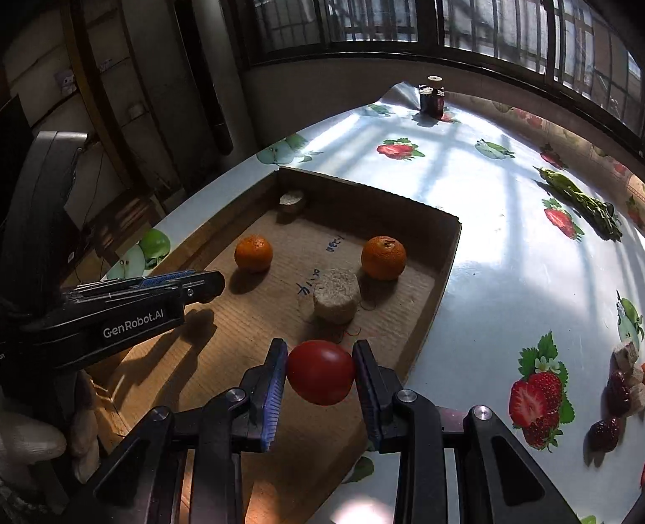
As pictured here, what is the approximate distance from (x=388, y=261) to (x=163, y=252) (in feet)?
0.795

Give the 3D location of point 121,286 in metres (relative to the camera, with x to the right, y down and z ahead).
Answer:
(-0.150, 0.015, 0.149)

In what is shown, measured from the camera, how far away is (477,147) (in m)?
0.363

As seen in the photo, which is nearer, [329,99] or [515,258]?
[515,258]

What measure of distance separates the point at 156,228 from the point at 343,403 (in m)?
0.278

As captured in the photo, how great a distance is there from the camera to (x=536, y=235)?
0.217 m

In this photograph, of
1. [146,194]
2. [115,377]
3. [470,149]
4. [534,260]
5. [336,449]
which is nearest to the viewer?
[336,449]

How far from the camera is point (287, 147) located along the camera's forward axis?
0.361 m

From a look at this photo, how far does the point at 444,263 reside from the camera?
0.635ft

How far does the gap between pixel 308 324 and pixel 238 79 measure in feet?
6.409

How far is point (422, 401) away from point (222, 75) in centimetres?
194.4

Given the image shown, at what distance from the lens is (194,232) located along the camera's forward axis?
22.0 cm

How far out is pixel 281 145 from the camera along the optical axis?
358mm

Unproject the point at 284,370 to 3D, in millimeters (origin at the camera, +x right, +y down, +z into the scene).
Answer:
(-17, 48, 107)

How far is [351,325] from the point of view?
0.585ft

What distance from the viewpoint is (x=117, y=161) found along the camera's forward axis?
1.284 m

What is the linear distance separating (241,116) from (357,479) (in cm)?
203.2

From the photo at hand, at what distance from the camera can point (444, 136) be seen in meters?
0.397

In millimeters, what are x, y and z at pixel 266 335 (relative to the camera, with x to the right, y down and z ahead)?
(-41, 54, 179)

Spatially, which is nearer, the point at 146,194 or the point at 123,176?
the point at 146,194

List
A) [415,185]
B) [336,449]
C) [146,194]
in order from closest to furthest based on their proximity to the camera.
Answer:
[336,449], [415,185], [146,194]

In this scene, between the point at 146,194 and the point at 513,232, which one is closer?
the point at 513,232

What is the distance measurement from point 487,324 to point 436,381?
6.4 centimetres
